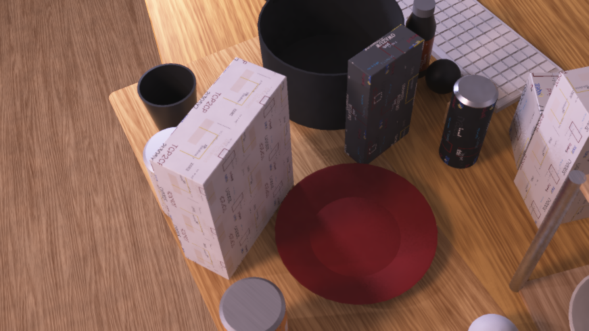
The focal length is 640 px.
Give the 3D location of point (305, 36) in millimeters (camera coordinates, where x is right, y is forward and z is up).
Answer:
(17, 1014, 203)

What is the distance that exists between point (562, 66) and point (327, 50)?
0.355 m

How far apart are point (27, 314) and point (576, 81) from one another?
1.522 meters

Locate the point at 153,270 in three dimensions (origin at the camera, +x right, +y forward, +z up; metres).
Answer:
(-0.388, 1.773, -0.288)

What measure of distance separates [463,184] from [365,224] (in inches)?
5.75

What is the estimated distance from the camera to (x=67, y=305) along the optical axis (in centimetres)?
172.2

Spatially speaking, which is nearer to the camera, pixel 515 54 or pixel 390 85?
pixel 390 85

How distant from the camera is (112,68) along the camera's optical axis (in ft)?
7.309

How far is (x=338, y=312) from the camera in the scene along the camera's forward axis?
75.5cm

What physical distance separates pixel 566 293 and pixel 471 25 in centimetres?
44.8

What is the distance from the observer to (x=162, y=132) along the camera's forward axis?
781 mm

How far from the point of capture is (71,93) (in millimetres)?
2167

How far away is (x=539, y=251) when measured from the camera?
0.679m

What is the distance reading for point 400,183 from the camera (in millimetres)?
835

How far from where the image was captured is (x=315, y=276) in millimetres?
769

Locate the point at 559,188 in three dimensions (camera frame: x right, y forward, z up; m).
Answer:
(0.302, 0.735, -0.026)

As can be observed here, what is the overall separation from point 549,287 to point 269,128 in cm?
37.8

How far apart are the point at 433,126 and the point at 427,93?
2.44 inches

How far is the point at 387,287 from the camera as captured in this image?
75.5cm

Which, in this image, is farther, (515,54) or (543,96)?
(515,54)
